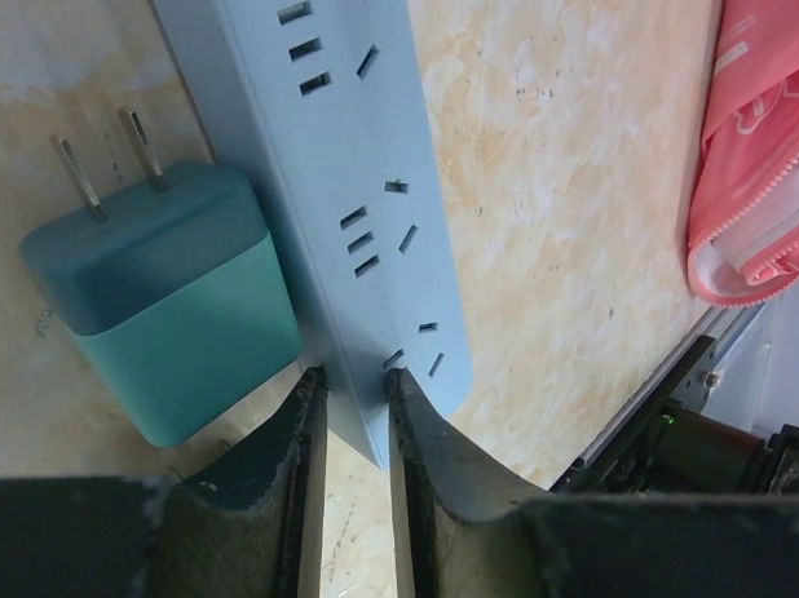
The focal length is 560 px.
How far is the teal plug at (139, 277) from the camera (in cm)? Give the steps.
Actual size ≈ 4.0 cm
Endpoints: (70, 327), (254, 197)
Size in the image = √((254 − 70)² + (327 − 197)²) = 225 px
Distance = focal length × actual size ÷ size in the image = 560 × 4.0 ÷ 225 = 10.0 cm
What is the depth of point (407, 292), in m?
0.142
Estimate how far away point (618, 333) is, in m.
0.319
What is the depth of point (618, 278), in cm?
29.8
